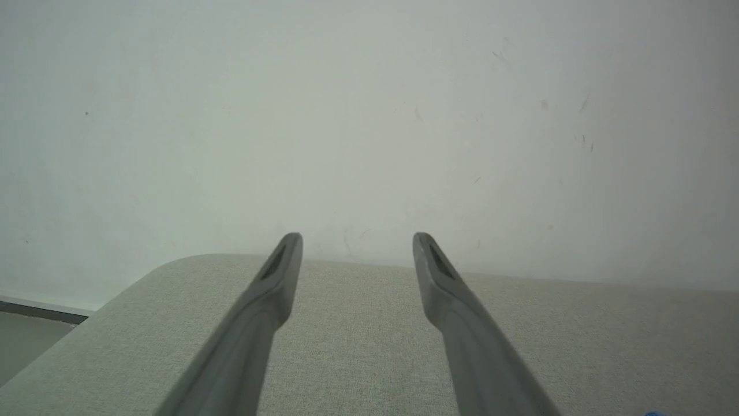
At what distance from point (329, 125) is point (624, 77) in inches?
18.66

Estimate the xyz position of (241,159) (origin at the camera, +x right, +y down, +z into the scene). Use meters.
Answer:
(-0.240, -0.077, 0.542)

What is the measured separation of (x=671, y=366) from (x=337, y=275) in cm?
36.8

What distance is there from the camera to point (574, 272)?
0.56 m

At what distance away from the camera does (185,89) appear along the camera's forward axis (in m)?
0.50

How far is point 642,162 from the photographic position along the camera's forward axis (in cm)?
46.6

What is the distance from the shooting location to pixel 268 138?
52.2 cm

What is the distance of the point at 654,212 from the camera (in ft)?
1.63

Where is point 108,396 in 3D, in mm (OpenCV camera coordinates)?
(-221, 168, 229)

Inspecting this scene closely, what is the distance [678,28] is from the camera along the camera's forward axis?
388mm

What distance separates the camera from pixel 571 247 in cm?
53.9

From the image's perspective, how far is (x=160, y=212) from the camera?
23.94 inches

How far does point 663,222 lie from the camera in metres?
0.50

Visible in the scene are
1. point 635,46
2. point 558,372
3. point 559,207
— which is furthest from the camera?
point 559,207

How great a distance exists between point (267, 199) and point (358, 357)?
0.39 metres

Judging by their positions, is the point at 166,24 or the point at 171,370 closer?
the point at 171,370

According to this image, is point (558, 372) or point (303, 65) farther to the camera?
point (303, 65)

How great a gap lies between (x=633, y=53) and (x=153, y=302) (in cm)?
75.8

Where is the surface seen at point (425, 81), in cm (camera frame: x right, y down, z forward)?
(9.4, -19.1, 45.9)

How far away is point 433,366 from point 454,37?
443mm

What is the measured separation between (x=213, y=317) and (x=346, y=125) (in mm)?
347

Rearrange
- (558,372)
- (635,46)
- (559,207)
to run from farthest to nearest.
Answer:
1. (559,207)
2. (635,46)
3. (558,372)
